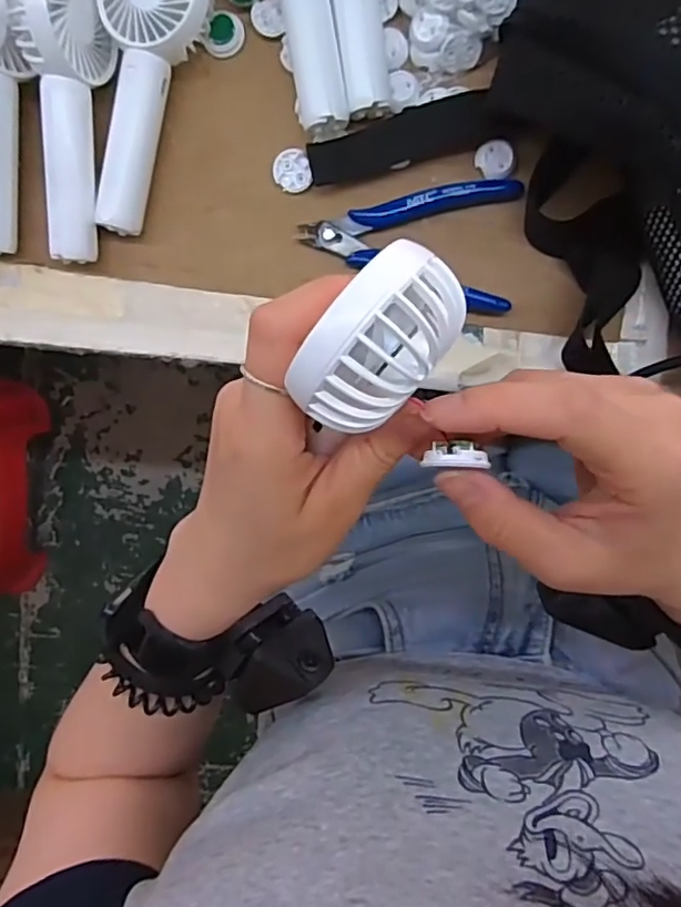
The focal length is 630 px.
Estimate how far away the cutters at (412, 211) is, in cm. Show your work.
Endpoints: (298, 238), (523, 186)
True span ≈ 12.6 cm
Span in the image = √((523 − 298)² + (238 − 186)²) = 231 px
Distance from the camera = focal length × true span ÷ span in the image = 630 × 12.6 ÷ 231 = 34.4 cm
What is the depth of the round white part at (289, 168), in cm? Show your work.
Endpoints: (292, 148), (292, 194)
True span ≈ 2.6 cm
Span in the image = 194 − 148 = 46 px
Distance from the camera = focal length × true span ÷ span in the image = 630 × 2.6 ÷ 46 = 35.6 cm
